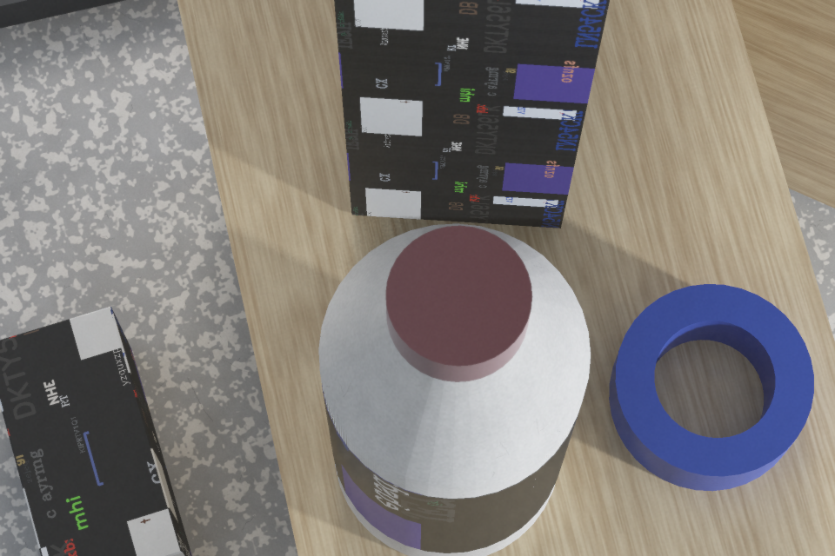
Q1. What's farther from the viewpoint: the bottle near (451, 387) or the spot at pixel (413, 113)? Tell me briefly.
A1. I'd go with the spot at pixel (413, 113).

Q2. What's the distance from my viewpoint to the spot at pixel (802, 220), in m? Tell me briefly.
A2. It's roughly 1.044 m from the lens.

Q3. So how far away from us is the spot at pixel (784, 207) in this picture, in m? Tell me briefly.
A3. Depth: 0.587 m.

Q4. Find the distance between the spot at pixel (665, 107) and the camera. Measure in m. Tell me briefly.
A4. The camera is 0.596 m from the spot at pixel (665, 107).

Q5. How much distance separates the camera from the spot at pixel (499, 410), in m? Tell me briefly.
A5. Its depth is about 0.448 m.

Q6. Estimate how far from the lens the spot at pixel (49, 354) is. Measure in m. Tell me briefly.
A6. I'd estimate 0.944 m.

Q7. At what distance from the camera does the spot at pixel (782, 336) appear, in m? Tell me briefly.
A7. Maybe 0.556 m.

